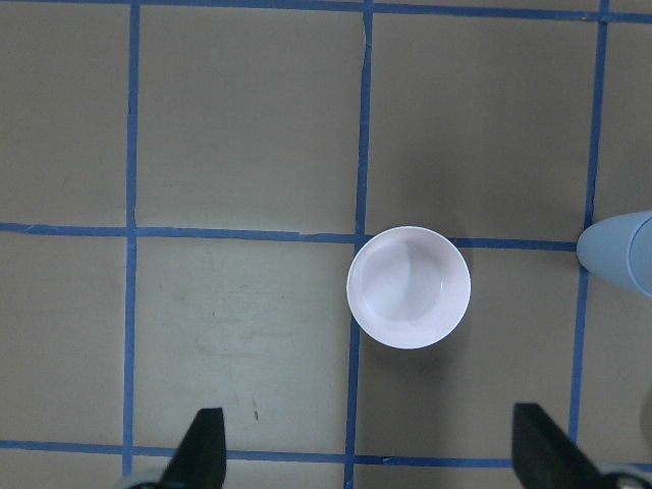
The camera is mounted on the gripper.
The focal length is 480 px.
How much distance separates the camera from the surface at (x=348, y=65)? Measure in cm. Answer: 47.5 cm.
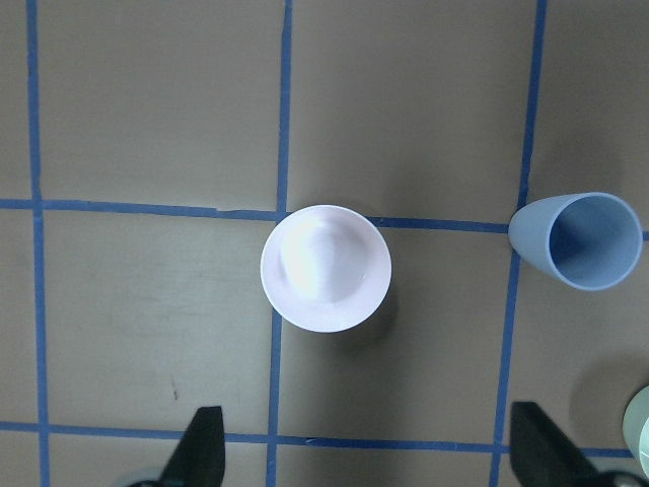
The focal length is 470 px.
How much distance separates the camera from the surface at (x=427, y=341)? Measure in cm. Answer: 48.7 cm.
